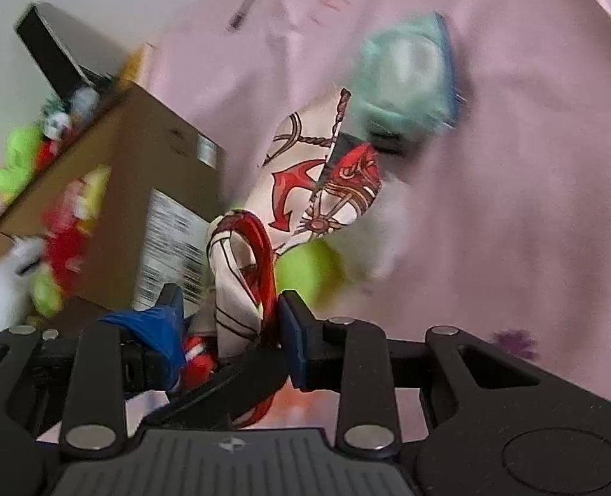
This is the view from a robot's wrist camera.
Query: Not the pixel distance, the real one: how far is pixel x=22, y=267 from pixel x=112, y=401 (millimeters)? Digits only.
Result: 488
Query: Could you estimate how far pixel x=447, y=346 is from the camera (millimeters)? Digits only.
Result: 90
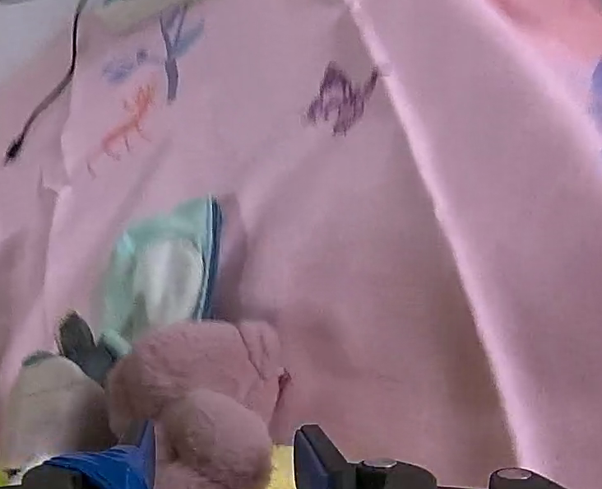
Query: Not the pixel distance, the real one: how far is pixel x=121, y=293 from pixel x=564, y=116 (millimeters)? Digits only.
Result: 239
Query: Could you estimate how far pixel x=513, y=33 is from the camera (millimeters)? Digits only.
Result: 305
